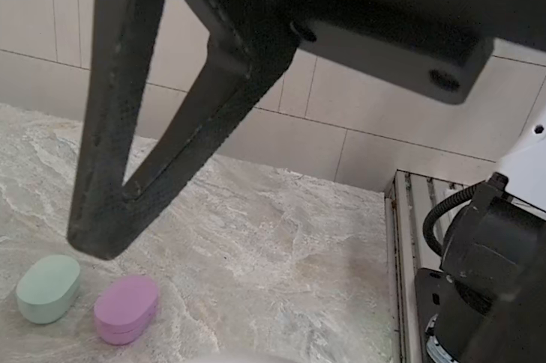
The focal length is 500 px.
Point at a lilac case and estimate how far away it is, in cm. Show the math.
Position in the image: (126, 308)
Edges: (101, 339), (150, 278)
Apparent size = sqrt((150 - 101)**2 + (339 - 278)**2) = 78 px
Actual size ~ 6.0 cm
Distance from the camera = focal length * actual size / apparent size = 500 * 6.0 / 78 = 38.5 cm
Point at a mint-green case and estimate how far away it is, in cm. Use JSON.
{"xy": [49, 288], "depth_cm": 40.8}
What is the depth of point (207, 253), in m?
0.507
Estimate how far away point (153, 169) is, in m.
0.131
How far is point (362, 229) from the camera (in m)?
0.584
